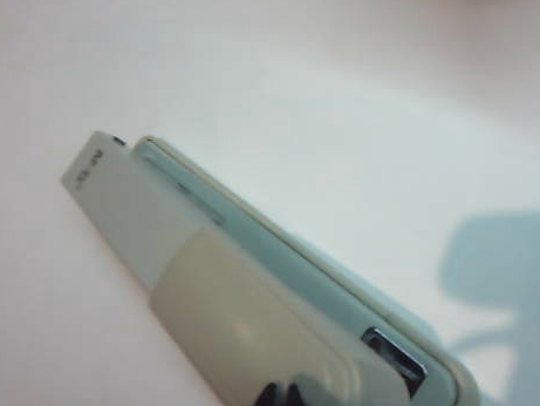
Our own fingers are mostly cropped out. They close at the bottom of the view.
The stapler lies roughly 1 inch from the fingertips.
